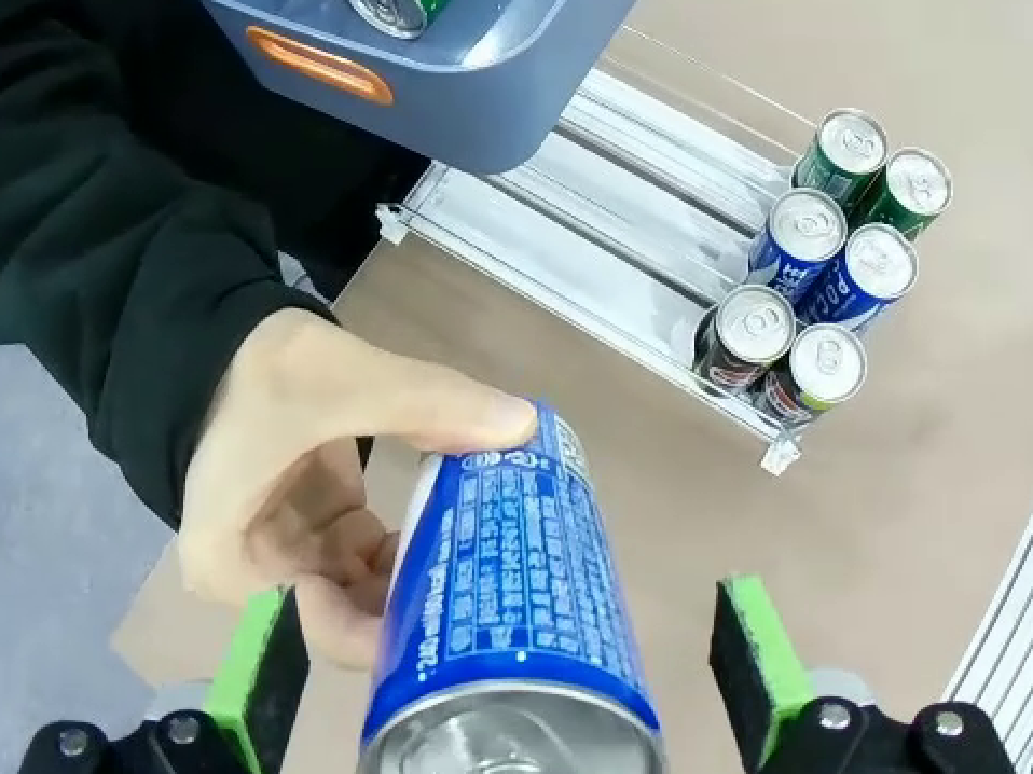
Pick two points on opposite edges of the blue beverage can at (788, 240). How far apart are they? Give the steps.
Actual size: about 4.7 cm
Opposite edges: (763, 226), (828, 262)
Size in pixels = sqrt((828 - 763)^2 + (262 - 226)^2) = 74 px
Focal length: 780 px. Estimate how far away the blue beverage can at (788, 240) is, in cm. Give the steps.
Depth = focal length * actual size / size in pixels = 780 * 4.7 / 74 = 49.5 cm
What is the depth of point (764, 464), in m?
0.570
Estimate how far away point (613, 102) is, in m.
0.656
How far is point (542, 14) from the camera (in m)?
0.377
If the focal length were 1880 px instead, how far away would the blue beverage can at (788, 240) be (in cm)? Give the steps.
Depth = focal length * actual size / size in pixels = 1880 * 4.7 / 74 = 119.4 cm
